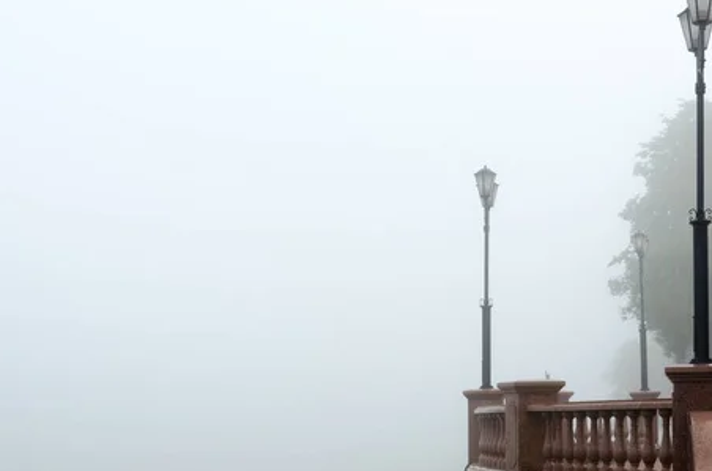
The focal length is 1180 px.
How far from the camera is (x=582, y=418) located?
48.8ft

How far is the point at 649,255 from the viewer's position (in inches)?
1712

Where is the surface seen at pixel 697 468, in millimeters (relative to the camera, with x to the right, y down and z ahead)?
(3403, 2326, 11633)

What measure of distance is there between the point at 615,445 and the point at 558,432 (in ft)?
5.56

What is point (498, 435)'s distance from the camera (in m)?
18.0

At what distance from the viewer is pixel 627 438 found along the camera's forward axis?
13989mm

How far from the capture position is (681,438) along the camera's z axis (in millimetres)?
12461

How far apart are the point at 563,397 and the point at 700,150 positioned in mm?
11812

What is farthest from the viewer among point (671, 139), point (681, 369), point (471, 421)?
point (671, 139)

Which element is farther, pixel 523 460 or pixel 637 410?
pixel 523 460

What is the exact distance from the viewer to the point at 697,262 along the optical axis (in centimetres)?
1343

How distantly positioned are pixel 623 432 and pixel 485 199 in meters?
10.8

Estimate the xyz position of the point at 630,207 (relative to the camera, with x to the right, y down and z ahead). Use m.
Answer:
(10.93, -1.13, 46.52)

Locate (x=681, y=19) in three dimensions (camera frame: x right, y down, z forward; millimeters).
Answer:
(4293, -2848, 15446)

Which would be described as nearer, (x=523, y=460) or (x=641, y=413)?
(x=641, y=413)

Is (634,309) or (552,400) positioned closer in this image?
(552,400)

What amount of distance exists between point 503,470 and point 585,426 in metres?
2.95

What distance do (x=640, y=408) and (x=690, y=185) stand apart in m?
32.1

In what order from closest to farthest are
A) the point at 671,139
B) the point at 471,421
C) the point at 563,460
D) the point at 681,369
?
the point at 681,369, the point at 563,460, the point at 471,421, the point at 671,139

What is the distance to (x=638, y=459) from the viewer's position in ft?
44.7

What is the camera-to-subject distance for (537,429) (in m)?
16.1

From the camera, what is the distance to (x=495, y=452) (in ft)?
60.1

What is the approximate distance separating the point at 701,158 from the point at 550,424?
4.17m
